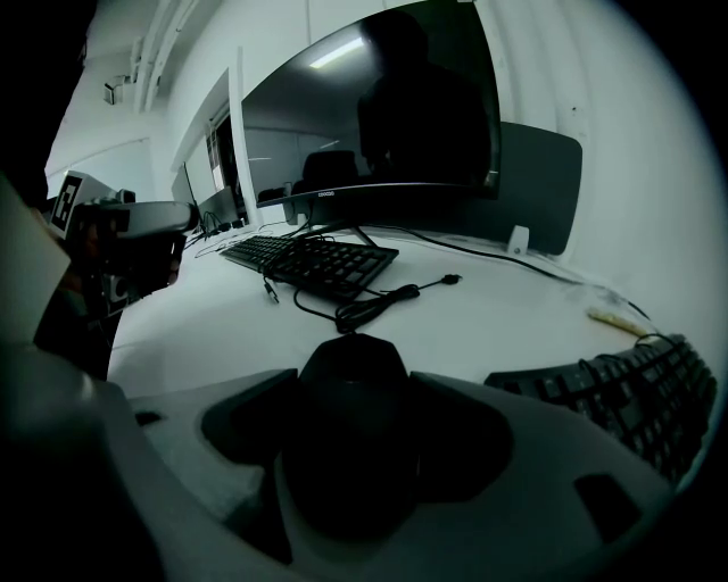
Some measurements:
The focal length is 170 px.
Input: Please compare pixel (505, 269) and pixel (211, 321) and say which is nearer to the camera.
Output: Pixel (211, 321), it seems.
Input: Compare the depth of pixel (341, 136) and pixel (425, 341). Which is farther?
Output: It would be pixel (341, 136).
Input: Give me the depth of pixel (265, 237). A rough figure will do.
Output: Close to 416 mm.
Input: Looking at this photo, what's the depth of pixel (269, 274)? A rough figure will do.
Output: Looks like 242 mm.
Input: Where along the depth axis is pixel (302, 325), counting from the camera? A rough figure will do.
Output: 167 mm, roughly.
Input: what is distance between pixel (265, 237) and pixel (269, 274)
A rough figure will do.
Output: 241 mm
